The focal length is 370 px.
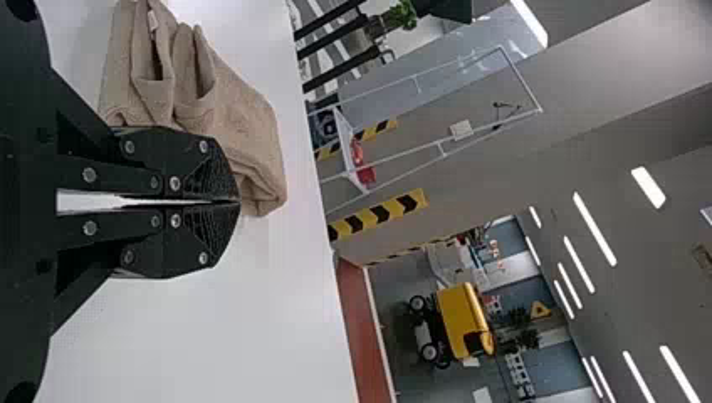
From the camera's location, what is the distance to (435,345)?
12.638 ft

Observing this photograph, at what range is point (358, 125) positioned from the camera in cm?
271.2

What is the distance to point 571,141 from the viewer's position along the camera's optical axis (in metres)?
2.061

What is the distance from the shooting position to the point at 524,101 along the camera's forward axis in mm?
2221

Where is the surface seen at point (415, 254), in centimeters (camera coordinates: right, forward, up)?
(86.0, 579.8, -86.4)

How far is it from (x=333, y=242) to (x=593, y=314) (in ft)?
26.876

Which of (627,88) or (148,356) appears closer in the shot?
(148,356)

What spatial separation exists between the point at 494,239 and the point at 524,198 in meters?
10.389

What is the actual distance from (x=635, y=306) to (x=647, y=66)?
482.3 cm

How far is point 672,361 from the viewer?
4755 millimetres

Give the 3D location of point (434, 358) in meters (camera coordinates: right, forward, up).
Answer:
(0.751, 3.758, -1.641)

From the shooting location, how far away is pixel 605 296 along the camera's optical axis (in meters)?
6.701

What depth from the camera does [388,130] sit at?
2573mm

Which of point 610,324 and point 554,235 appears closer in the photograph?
point 610,324

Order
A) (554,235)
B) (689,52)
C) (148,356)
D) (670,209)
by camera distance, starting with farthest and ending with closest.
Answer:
(554,235), (670,209), (689,52), (148,356)

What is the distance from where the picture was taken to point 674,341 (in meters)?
4.534

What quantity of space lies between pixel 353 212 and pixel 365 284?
0.939m

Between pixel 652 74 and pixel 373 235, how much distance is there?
188.0cm

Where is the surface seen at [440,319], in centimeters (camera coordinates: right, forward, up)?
(88.3, 405.2, -133.6)

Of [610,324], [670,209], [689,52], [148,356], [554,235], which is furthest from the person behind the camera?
[554,235]

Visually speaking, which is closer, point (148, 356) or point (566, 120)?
point (148, 356)

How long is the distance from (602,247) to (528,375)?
30.105 ft

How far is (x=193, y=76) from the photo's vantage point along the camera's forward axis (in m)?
0.331
